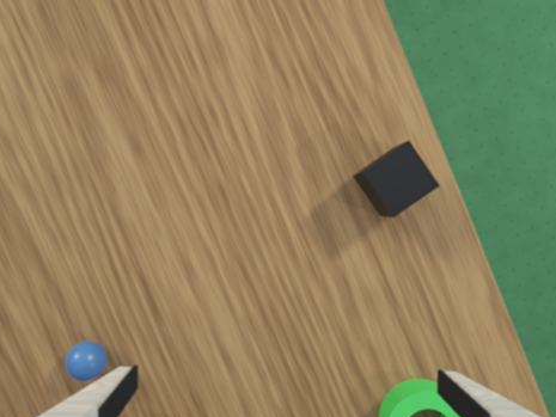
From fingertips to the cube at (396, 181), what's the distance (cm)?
Approx. 15 centimetres.
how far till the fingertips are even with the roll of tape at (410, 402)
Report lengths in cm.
Approx. 12 centimetres.
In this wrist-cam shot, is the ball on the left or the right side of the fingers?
Left.
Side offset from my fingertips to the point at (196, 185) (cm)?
Left: 6 centimetres.
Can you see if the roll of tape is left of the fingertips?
No.
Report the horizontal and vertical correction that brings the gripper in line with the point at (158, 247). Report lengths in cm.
Left: 8 centimetres, up: 3 centimetres.
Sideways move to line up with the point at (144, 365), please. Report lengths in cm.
Left: 9 centimetres.
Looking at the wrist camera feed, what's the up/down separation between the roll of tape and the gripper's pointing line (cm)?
Down: 7 centimetres.
